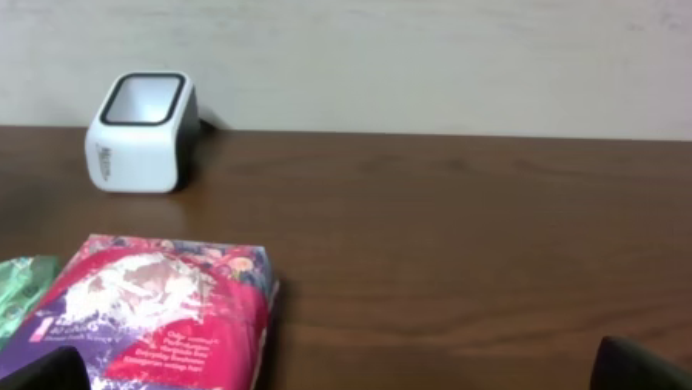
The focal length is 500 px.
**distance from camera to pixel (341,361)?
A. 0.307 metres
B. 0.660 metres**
A

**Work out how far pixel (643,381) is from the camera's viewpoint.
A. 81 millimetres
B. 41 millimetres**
A

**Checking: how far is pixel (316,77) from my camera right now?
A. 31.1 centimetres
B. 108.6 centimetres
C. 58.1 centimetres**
C

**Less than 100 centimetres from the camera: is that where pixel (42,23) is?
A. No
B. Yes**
B

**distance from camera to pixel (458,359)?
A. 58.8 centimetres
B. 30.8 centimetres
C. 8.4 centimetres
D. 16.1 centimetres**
B

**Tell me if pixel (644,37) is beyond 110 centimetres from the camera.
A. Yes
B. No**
B

